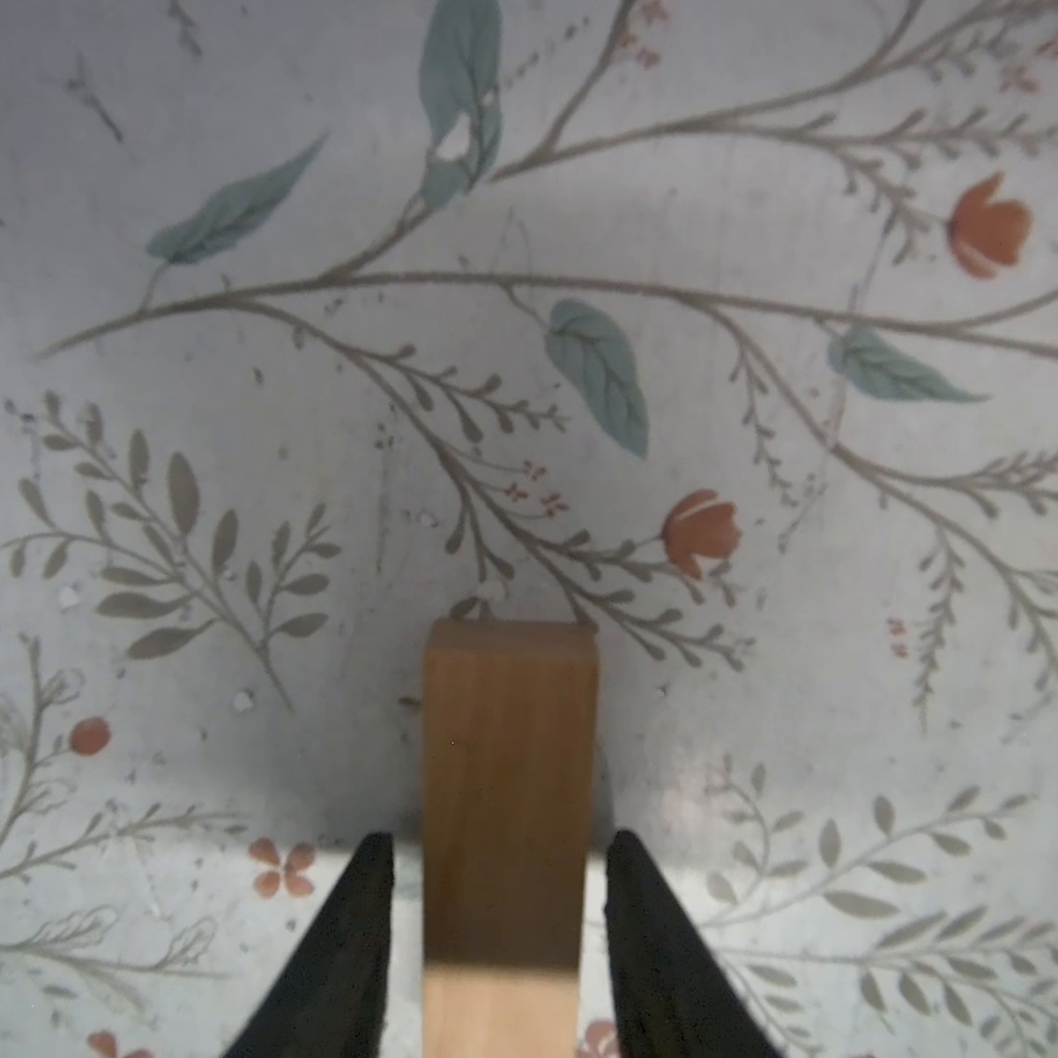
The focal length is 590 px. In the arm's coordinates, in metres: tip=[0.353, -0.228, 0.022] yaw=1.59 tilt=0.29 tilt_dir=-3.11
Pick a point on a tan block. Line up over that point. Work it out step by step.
Tan block: at (504, 733)
Spot straight below the gripper: (495, 862)
Gap right in the picture ~ 0.001 m
Gap up in the picture ~ 0.026 m
Picture right, in the arm's axes = (cos(yaw), sin(yaw)) = (cos(1.59), sin(1.59)) = (-0.019, 1.000)
Picture up, in the arm's axes = (-sin(yaw), cos(yaw)) = (-1.000, -0.019)
Move = gap right * picture right + gap up * picture up = 0.001 * (-0.019, 1.000) + 0.026 * (-1.000, -0.019) = (-0.026, 0.001) m
Target = tip + move = (0.353, -0.228) + (-0.026, 0.001) = (0.327, -0.227) m
Length of the move = sqrt((-0.026)**2 + 0.001**2) = 0.026 m
Lined up before moving (within 0.02 m)? 0.026 >= 0.02, so no
